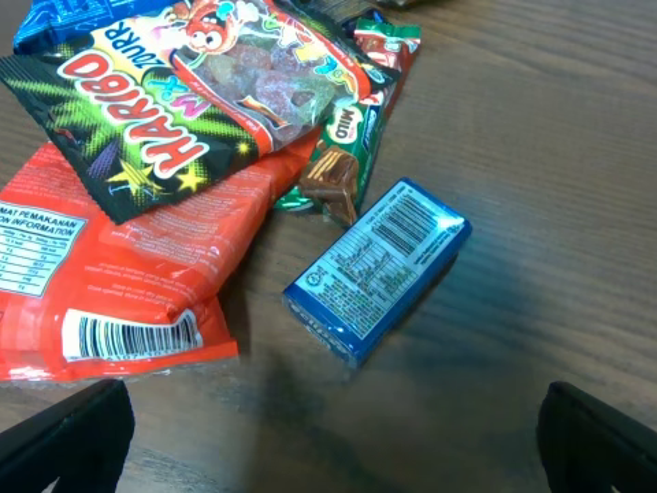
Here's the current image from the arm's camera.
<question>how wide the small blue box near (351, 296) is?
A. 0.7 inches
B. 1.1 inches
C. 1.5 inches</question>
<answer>C.</answer>
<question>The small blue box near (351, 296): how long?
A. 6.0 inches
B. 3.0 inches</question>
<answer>B.</answer>
